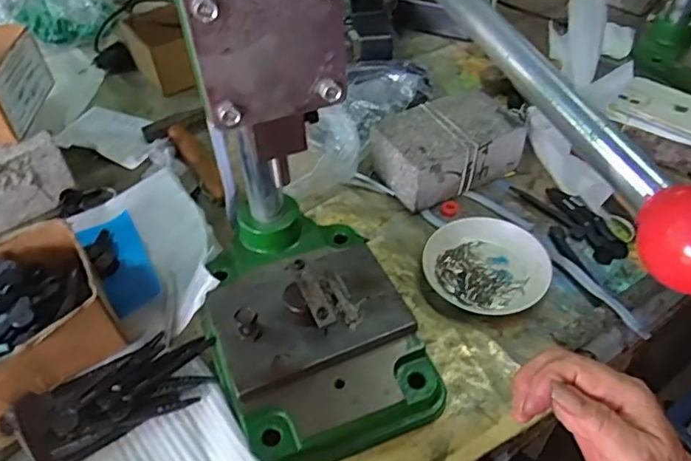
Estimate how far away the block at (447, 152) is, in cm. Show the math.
Edge pixels: (378, 177), (522, 120)
True size ≈ 17.5 cm
Size in pixels = √((522 − 378)² + (177 − 120)²) = 155 px
Focal length ≈ 570 px
Distance = focal length × true size ÷ size in pixels = 570 × 17.5 ÷ 155 = 64.4 cm
